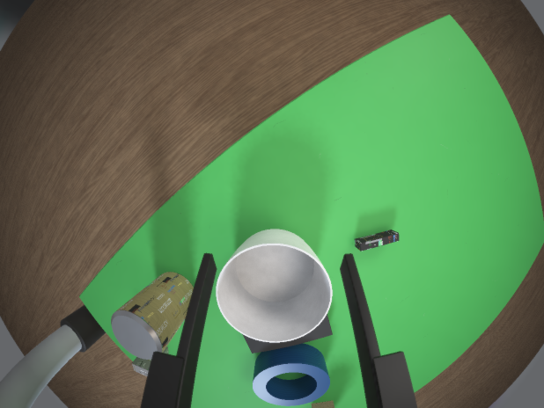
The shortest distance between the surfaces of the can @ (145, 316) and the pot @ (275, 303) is 6.3 cm.
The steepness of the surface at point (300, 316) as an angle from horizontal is 88°.
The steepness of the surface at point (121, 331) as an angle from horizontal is 0°.
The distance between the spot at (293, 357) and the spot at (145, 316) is 20.2 cm.
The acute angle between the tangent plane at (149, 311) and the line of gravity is 0°.
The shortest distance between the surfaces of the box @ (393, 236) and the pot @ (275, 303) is 5.5 cm.
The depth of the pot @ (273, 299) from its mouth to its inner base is 8.0 cm.
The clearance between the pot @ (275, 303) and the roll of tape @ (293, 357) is 7.5 cm.
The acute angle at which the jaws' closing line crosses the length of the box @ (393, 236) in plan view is 11°.
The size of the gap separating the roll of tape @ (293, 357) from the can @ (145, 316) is 12.8 cm.
